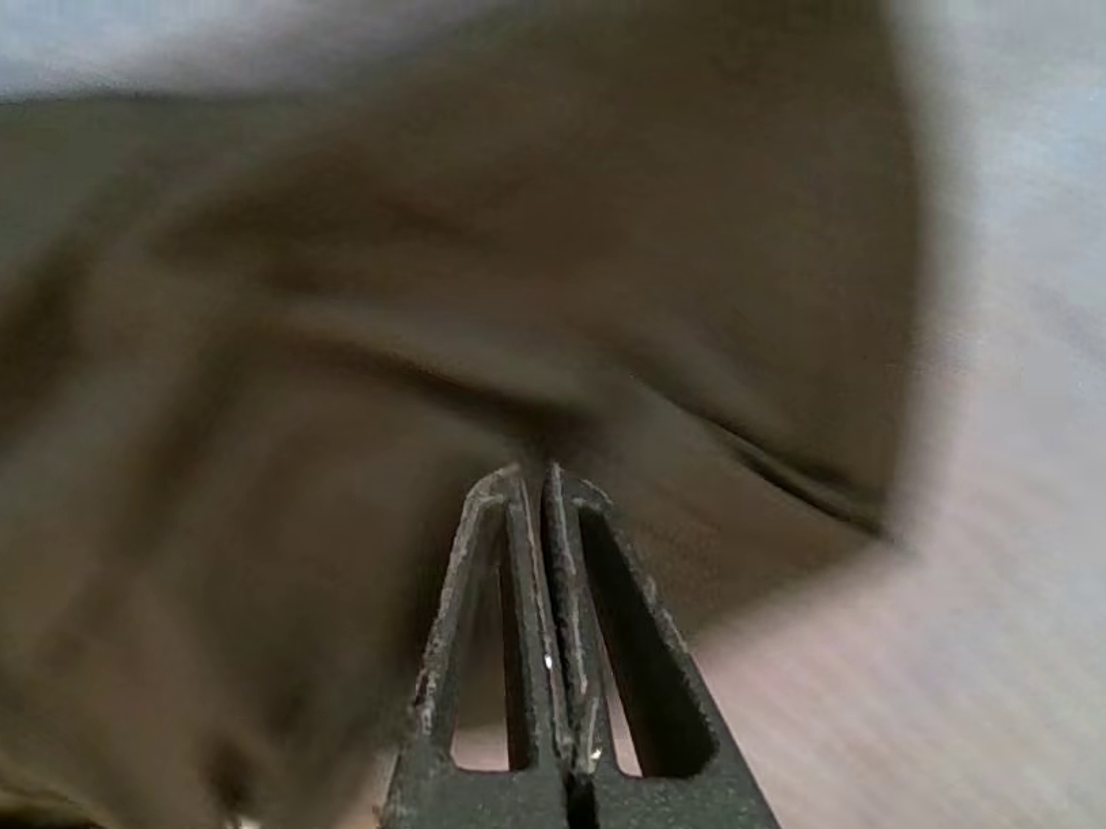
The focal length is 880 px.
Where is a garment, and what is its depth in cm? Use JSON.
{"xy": [75, 368], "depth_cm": 16.0}
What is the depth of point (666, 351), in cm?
15.9
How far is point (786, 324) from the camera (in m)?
0.16
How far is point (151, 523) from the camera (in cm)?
16.9
